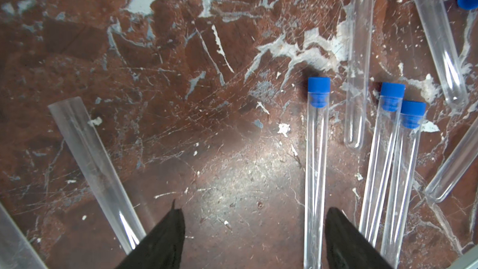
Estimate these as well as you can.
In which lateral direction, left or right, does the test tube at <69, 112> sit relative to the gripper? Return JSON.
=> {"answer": "left"}
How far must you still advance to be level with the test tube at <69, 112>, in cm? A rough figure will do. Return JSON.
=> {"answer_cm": 5}
